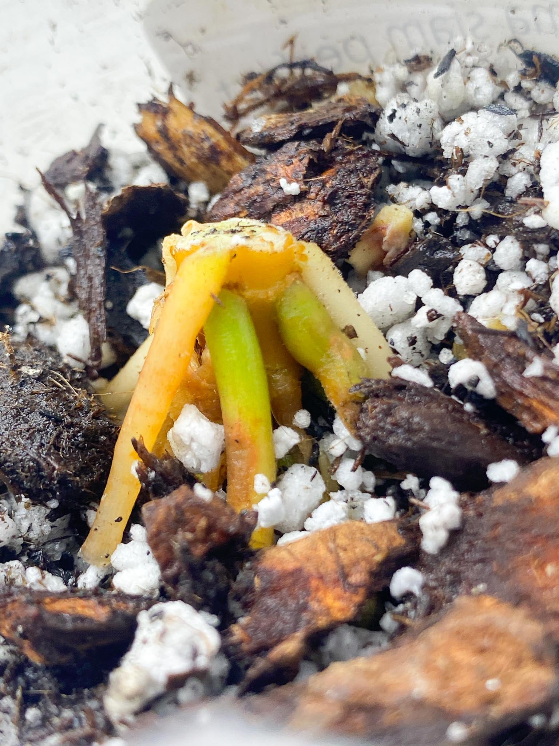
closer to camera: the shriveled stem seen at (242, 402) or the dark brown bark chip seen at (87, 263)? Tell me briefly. The shriveled stem is in front.
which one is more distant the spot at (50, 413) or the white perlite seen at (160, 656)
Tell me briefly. The spot at (50, 413) sits farther back.
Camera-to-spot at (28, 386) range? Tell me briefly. 0.076 m, roughly.
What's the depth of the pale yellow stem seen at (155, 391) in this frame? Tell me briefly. I'd estimate 0.069 m.
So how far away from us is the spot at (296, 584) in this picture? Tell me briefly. That's 0.058 m.
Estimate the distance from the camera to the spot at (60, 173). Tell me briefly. It's about 0.099 m away.
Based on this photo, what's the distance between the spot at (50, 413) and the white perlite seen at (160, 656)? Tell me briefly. Roughly 0.030 m.
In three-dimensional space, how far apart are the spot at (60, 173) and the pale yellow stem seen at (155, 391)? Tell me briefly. That's roughly 0.045 m.
